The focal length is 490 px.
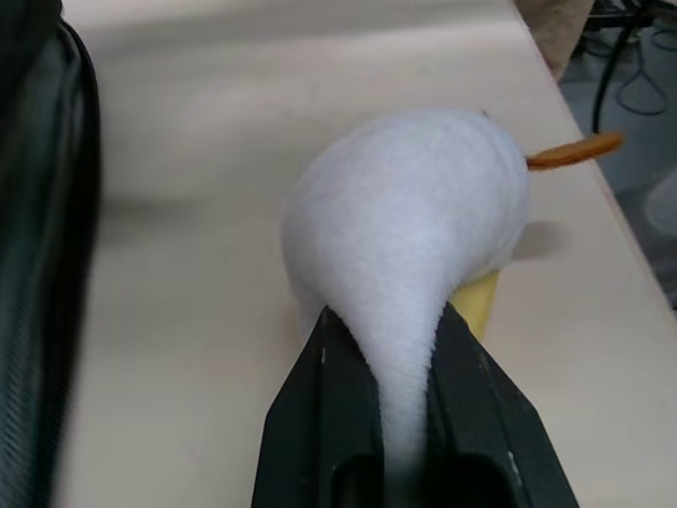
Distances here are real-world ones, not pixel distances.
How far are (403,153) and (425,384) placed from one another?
1.60 inches

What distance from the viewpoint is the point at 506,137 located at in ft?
0.359

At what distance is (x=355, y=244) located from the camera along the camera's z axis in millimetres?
74

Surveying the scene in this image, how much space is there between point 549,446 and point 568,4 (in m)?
1.130

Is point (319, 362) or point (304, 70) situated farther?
point (304, 70)

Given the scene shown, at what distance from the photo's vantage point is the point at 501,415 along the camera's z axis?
0.062 meters

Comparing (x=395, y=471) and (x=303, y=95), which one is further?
(x=303, y=95)

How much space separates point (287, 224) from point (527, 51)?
0.553 ft

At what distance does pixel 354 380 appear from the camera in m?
0.064

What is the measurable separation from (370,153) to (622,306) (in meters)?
0.090

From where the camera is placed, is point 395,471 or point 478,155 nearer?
point 395,471

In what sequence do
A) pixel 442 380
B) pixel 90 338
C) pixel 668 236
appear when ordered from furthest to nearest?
pixel 668 236, pixel 90 338, pixel 442 380

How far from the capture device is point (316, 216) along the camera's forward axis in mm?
83

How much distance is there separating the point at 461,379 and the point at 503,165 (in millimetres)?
52

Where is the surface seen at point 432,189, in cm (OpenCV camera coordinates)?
(1.6, -1.1, 8.3)

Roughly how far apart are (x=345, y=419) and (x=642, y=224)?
343 millimetres

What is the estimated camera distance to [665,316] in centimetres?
13.1

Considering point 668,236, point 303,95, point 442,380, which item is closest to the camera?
point 442,380

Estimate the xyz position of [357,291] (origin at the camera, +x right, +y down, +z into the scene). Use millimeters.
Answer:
(3, 6, 71)

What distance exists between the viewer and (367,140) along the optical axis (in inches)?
3.54

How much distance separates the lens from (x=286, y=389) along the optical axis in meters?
0.066

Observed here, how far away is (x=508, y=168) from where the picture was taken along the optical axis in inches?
3.95

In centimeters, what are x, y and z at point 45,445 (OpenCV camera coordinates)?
(-7.1, 4.6, 11.5)
